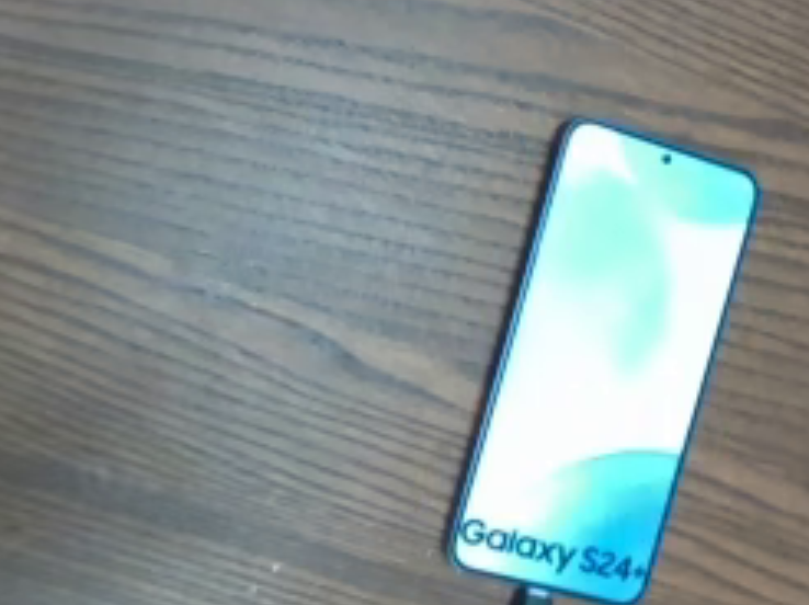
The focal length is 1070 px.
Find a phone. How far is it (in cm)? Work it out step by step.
Location: (646, 208)
Opposite edges: (540, 588), (666, 145)
Span in pixels = √((666 − 540)² + (588 − 145)²) = 461 px
Real span ≈ 15.7 cm
Distance = focal length × real span ÷ span in pixels = 1070 × 15.7 ÷ 461 = 36.4 cm
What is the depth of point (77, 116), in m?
0.333
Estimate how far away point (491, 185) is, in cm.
35.9
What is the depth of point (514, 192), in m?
0.361
